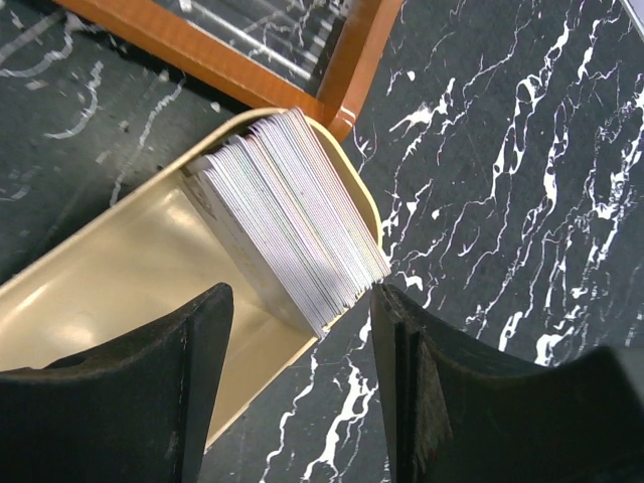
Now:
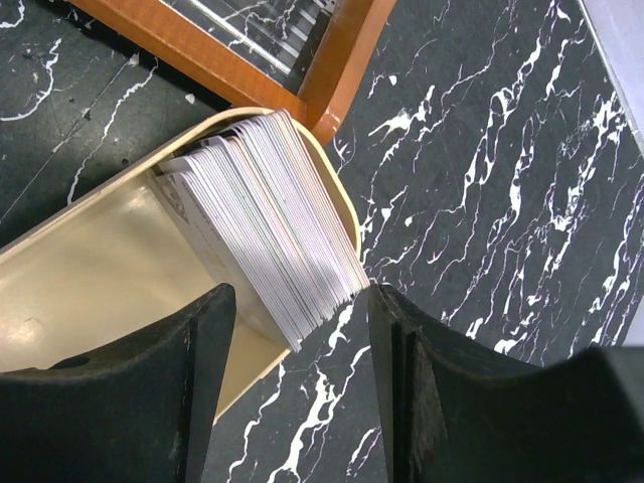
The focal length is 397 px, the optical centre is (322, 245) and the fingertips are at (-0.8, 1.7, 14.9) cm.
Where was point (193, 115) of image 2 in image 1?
[219, 121]
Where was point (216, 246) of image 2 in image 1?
[241, 238]
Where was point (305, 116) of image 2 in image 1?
[322, 115]
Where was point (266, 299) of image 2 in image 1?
[289, 288]
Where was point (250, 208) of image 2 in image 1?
[269, 201]
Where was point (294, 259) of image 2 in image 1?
[314, 249]
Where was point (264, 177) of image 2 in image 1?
[281, 172]
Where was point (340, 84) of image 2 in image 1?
[353, 80]
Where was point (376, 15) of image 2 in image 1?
[386, 12]
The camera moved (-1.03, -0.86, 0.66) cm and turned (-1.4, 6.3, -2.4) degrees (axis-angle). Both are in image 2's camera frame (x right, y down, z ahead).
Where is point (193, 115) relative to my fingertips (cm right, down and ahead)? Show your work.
Match in image 1: (219, 121)
Lens distortion: small
With the camera's turn undone = (219, 121) rotated by (1.4, -6.3, 2.4) degrees = (176, 100)
Shift in x = 176 - 193 = -17 px
Pixels from centre = 176 - 322 = -146 px
Depth = (focal length * move right - pixels from centre * move ahead) / shift = (397 * (-1.03) - (-146) * 0.66) / (-17) = (-408.91 - (-96.36)) / (-17) = -312.55 / (-17) = 18.4 cm
Right of the camera = (x - centre x) * depth / focal length = (193 - 322) * 18.4 / 397 = -6.0 cm
Down from the camera = (y - centre y) * depth / focal length = (115 - 245) * 18.4 / 397 = -6.0 cm
From the fingertips = (right, down, depth) - fingertips = (-6.0, -6.0, 18.4) - (-0.8, 1.7, 14.9) = (-5.2, -7.7, 3.5) cm
Between the fingers? no
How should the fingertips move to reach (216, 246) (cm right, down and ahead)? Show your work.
Match in image 1: (241, 238)
Lens distortion: small
With the camera's turn undone = (241, 238) rotated by (1.4, -6.3, 2.4) degrees = (195, 224)
Shift in y = 224 - 246 = -22 px
Pixels from centre = 224 - 245 = -21 px
Depth = (focal length * move down - pixels from centre * move ahead) / shift = (397 * (-0.86) - (-21) * 0.66) / (-22) = (-341.42 - (-13.86)) / (-22) = -327.56 / (-22) = 14.9 cm
Right of the camera = (x - centre x) * depth / focal length = (216 - 322) * 14.9 / 397 = -4.0 cm
Down from the camera = (y - centre y) * depth / focal length = (246 - 245) * 14.9 / 397 = 0.0 cm
From the fingertips = (right, down, depth) - fingertips = (-4.0, 0.0, 14.9) - (-0.8, 1.7, 14.9) = (-3.2, -1.7, 0.0) cm
Between the fingers? maybe
